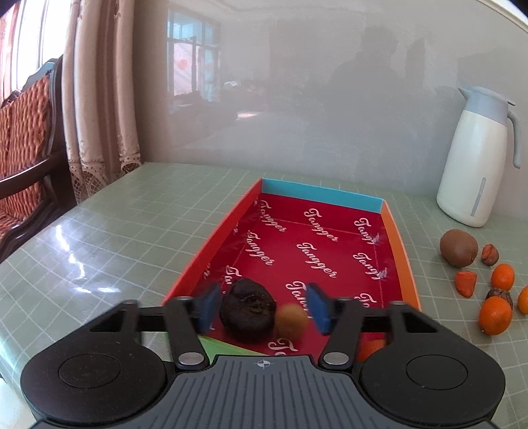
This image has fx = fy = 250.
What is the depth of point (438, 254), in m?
0.279
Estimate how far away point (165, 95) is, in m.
0.505
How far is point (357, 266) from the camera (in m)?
0.257
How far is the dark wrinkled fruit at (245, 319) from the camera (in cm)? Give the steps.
Actual size ≈ 4.6 cm
Endpoints: (241, 340), (255, 281)
Size in the image = sqrt((255 - 241)^2 + (340 - 281)^2) = 61 px
Distance from the camera = focal length * actual size / size in the image = 250 * 4.6 / 61 = 18.9 cm
